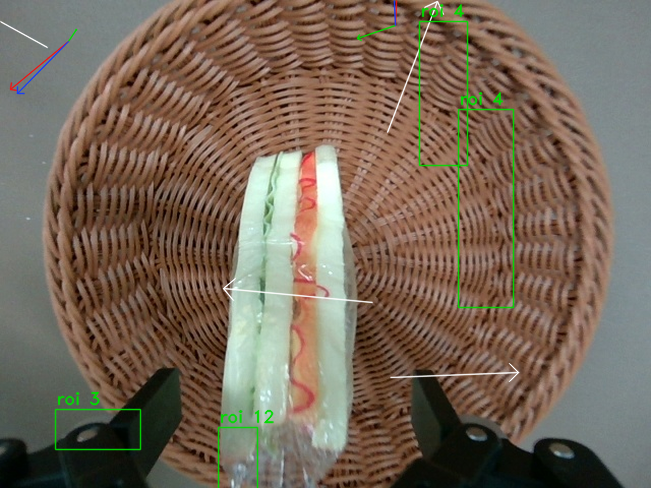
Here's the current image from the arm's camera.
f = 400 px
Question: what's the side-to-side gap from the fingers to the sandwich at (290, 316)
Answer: Close to 0.3 centimetres left.

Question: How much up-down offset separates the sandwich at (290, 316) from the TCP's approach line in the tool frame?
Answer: Jog 2.7 centimetres up.

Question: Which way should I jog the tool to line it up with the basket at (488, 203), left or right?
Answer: I'm going with right.

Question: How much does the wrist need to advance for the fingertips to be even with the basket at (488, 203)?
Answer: Estimated 8.7 centimetres.

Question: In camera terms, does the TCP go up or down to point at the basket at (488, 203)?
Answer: It has to go up to point at the basket at (488, 203).

